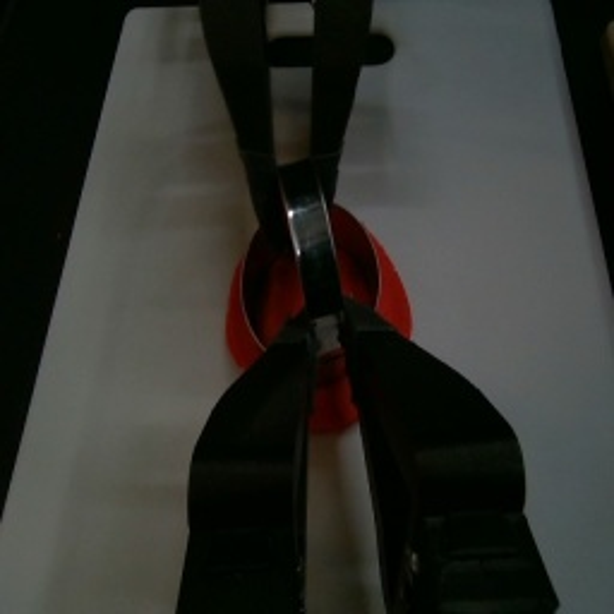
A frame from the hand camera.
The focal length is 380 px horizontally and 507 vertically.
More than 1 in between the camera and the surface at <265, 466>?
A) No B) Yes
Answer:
B) Yes
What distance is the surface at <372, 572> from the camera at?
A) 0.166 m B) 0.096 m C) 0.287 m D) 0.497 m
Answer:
A) 0.166 m
